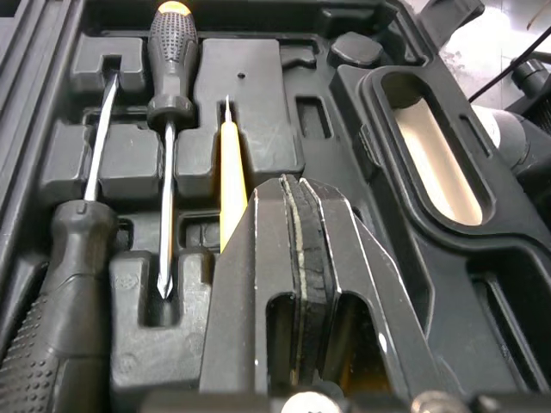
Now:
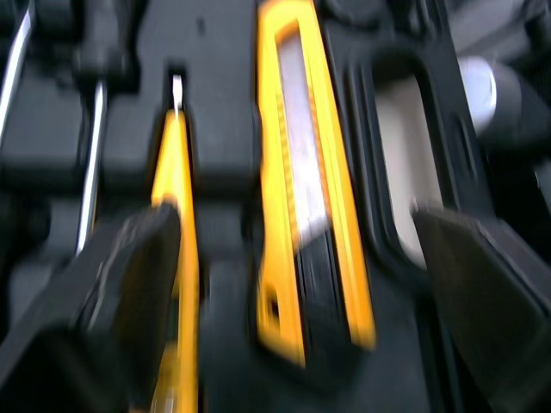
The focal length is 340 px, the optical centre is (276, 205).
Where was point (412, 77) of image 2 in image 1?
[421, 99]
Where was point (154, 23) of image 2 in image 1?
[210, 74]
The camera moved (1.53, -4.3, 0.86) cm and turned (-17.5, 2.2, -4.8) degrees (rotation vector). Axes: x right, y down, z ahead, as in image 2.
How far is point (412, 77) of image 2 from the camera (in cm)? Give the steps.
Match in image 1: (421, 99)
Lens distortion: small
With the camera's turn undone = (421, 99) rotated by (17.5, -2.2, 4.8) degrees = (441, -13)
Shift in y = -13 - 77 = -90 px
Pixels from centre = -13 - 205 = -218 px
Depth = (focal length * move down - pixels from centre * move ahead) / shift = (340 * (-4.3) - (-218) * 0.86) / (-90) = (-1462 - (-187.48)) / (-90) = -1274.52 / (-90) = 14.2 cm
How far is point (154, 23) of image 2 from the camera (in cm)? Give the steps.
Match in image 1: (210, 74)
Lens distortion: small
With the camera's turn undone = (210, 74) rotated by (17.5, -2.2, 4.8) degrees = (200, -75)
Shift in y = -75 - 23 = -98 px
Pixels from centre = -75 - 205 = -280 px
Depth = (focal length * move down - pixels from centre * move ahead) / shift = (340 * (-4.3) - (-280) * 0.86) / (-98) = (-1462 - (-240.8)) / (-98) = -1221.2 / (-98) = 12.5 cm
